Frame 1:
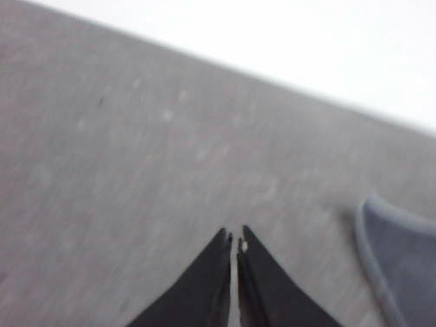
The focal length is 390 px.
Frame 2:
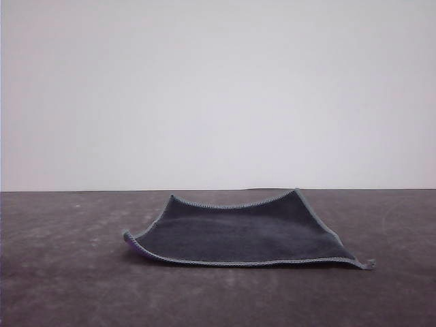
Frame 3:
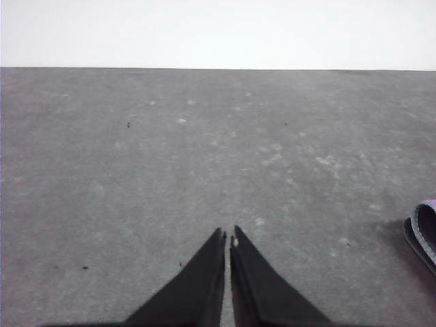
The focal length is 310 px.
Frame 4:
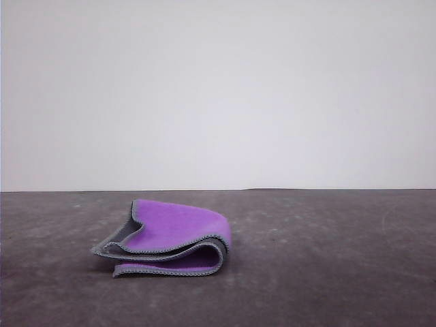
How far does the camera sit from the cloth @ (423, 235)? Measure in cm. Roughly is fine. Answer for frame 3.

26

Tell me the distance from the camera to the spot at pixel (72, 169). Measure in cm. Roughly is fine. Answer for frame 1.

33

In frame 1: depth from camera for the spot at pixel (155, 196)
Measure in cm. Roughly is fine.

34

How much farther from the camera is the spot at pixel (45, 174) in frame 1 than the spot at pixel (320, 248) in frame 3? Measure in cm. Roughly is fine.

5

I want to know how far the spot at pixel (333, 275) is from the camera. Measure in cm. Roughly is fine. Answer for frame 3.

25

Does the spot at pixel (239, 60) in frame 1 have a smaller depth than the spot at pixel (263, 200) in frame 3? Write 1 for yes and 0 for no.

0

